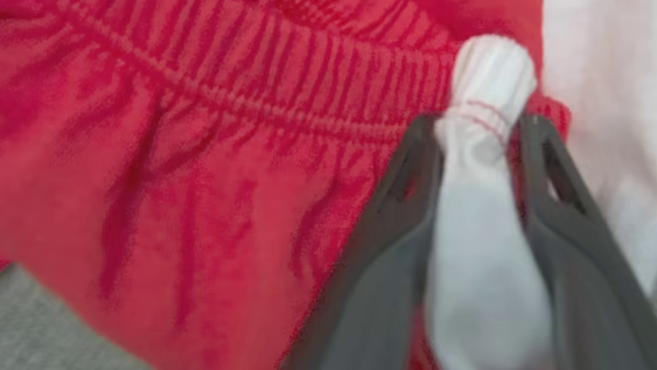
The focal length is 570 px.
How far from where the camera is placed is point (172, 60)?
10.0 cm

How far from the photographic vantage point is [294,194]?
0.102m

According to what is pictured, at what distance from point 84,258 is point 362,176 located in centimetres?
4.5

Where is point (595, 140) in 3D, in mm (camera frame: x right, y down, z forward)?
(49, -8, 98)

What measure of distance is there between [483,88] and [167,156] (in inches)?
2.15

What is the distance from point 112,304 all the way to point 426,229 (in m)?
0.056

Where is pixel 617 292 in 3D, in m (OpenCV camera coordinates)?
(0.034, 0.013, 0.063)

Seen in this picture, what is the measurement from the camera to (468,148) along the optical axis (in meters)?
0.087

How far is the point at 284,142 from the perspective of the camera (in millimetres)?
102

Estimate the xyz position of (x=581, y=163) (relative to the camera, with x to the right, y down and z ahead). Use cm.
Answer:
(4.7, -0.3, 10.0)

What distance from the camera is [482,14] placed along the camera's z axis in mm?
98

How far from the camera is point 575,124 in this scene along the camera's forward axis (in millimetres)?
100

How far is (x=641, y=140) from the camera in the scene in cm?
9.4

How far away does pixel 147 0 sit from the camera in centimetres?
9.9

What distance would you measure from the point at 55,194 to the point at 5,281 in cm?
2.8

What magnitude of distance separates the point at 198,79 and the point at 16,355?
0.060m

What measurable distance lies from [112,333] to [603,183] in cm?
8.8

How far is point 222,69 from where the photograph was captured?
100 mm
